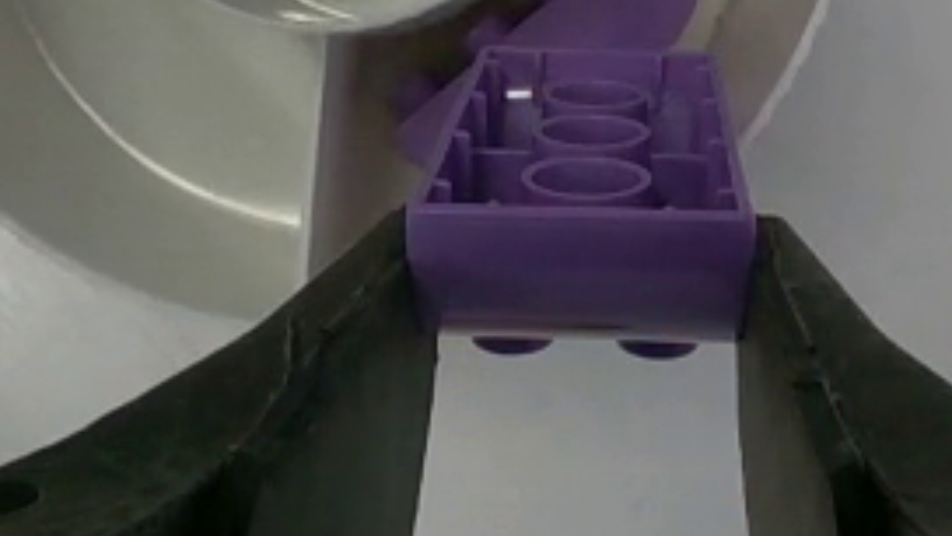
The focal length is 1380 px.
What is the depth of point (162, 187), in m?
0.251
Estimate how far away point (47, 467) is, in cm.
8.2
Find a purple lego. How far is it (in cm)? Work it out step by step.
Position in the image: (586, 204)
Opposite edges: (415, 198), (750, 206)
Size in pixels = √((750 - 415)² + (206 - 198)²) = 335 px
Real size ≈ 3.4 cm
Distance from the camera = focal length × real size / size in pixels = 1380 × 3.4 / 335 = 14.0 cm
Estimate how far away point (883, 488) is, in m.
0.076
